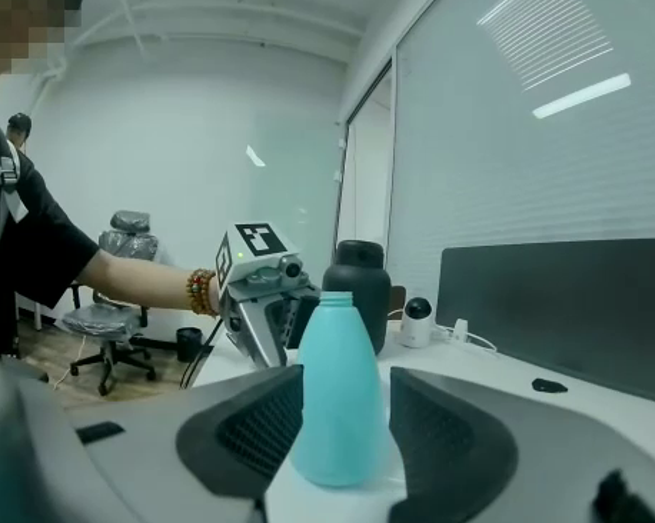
Give me the range from the camera to pixel (301, 200). Answer in meters. A rough figure will do. Answer in JSON.
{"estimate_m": 1.9}
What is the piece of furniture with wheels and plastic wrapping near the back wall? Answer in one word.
Chair
what depth is pixel (362, 115) at
Answer in meters. A rough figure will do. Answer in JSON.
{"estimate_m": 1.8}
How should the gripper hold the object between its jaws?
Gently around the middle, keeping it upright.
How do pixel (328, 110) and pixel (418, 86) compare, which is closer to the camera? Answer in JSON.
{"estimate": "pixel (418, 86)"}
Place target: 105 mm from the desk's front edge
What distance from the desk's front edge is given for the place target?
The place target is given as 105 mm from the desk's front edge.
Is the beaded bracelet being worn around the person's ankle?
No, around the wrist.
Please tell me whether pixel (481, 270) or the bottle @ (342, 390) is farther from the camera. Answer in JSON.
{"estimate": "pixel (481, 270)"}
